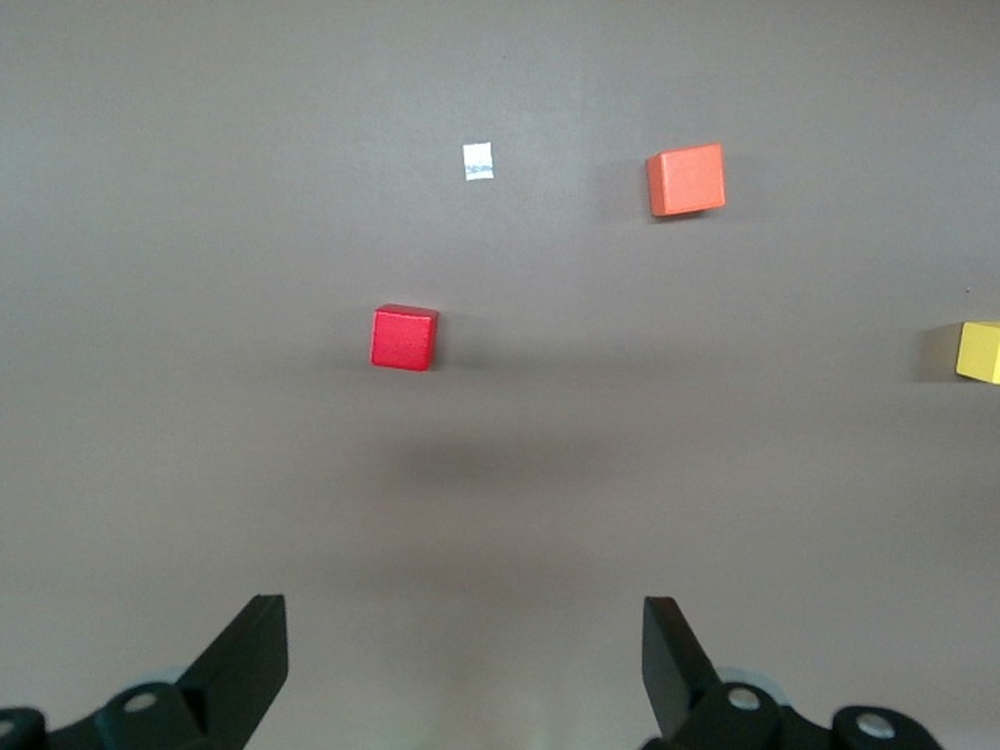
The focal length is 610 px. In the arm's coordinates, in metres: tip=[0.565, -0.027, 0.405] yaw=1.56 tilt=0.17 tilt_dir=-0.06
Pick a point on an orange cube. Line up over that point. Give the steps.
Orange cube: pixel (688, 182)
Spot straight below the gripper: (496, 335)
Offset right in the image ≈ 0.159 m
Offset up in the image ≈ 0.132 m
Image right, in the arm's axes = (cos(yaw), sin(yaw)) = (cos(1.56), sin(1.56)) = (0.011, 1.000)
Image up, in the arm's axes = (-sin(yaw), cos(yaw)) = (-1.000, 0.011)
Move = offset right · image right + offset up · image up = 0.159 · (0.011, 1.000) + 0.132 · (-1.000, 0.011) = (-0.130, 0.160) m
Target = tip + move = (0.565, -0.027) + (-0.130, 0.160) = (0.435, 0.133) m
Distance to move = √((-0.130)² + 0.160²) = 0.206 m
Lined up before moving (within 0.02 m)? 0.206 ≥ 0.02, so no
